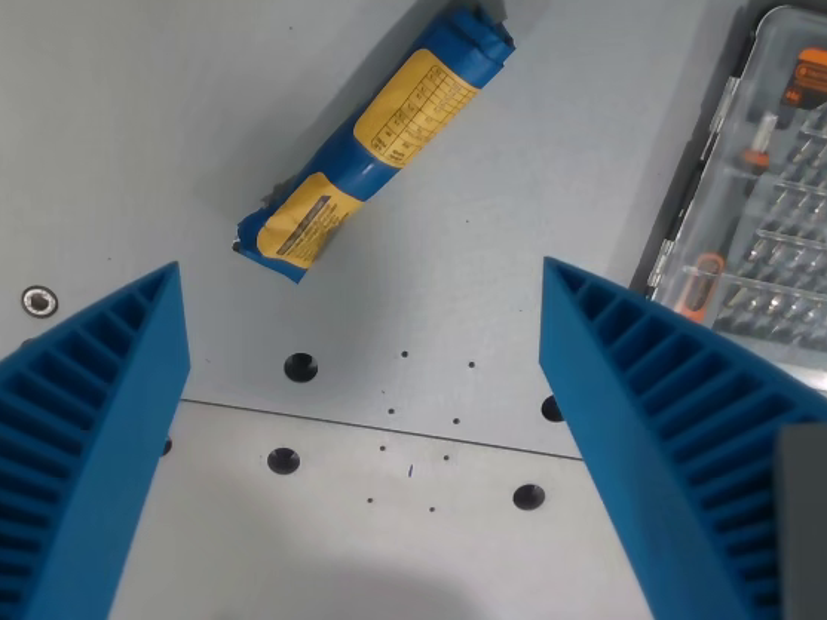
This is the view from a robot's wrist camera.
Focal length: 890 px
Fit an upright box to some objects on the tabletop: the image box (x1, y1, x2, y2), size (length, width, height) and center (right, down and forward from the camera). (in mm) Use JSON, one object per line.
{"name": "blue plastic bag roll", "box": [235, 7, 514, 282], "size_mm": [149, 35, 36], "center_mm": [-19, -75, 400]}

